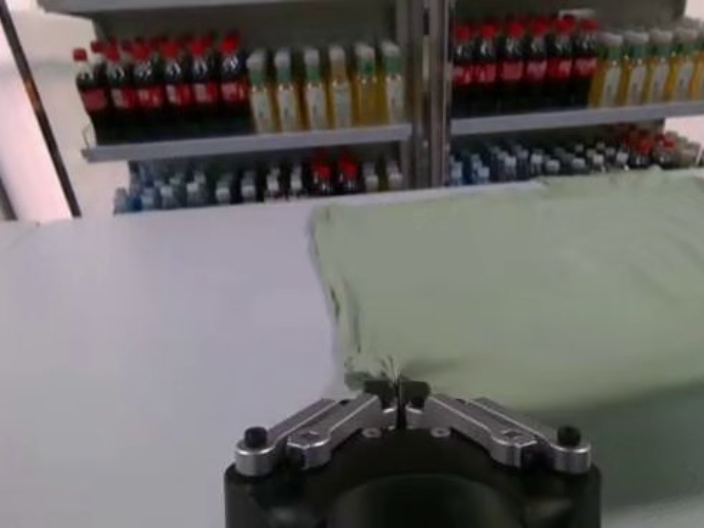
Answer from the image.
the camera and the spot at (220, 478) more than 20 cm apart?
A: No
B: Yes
B: Yes
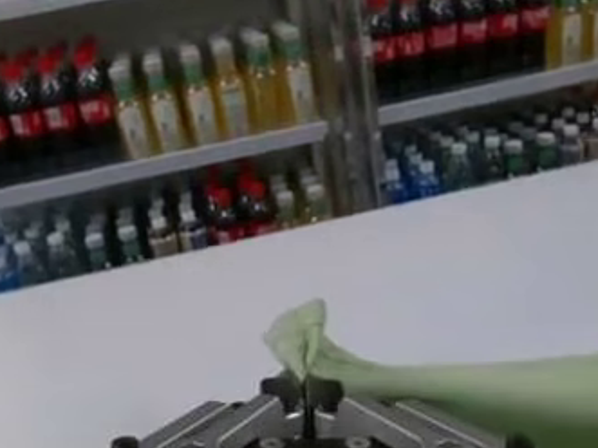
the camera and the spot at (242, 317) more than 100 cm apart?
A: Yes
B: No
B: No
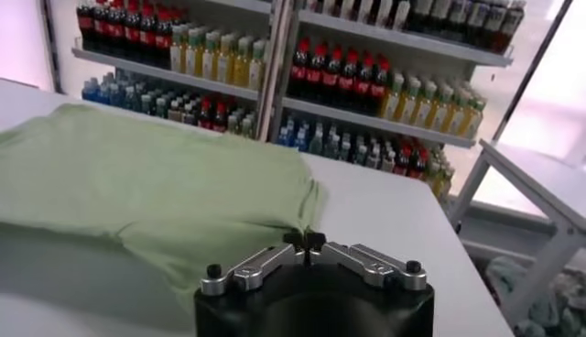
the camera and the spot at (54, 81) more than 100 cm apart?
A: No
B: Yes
B: Yes
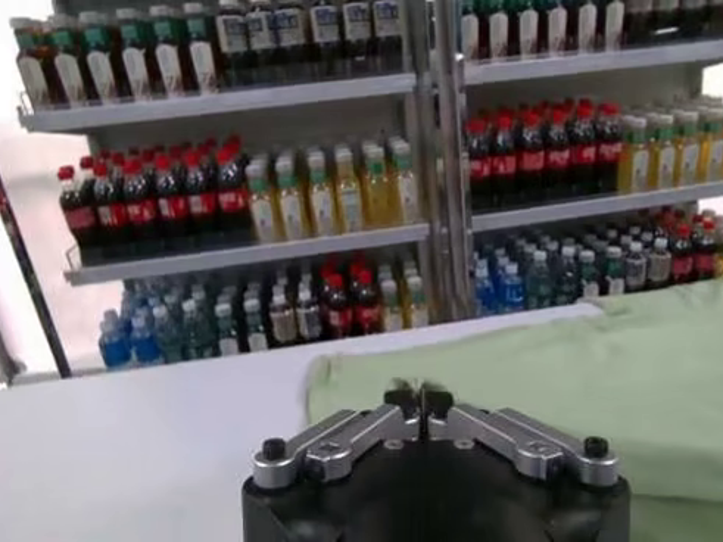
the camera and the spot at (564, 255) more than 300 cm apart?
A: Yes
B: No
B: No
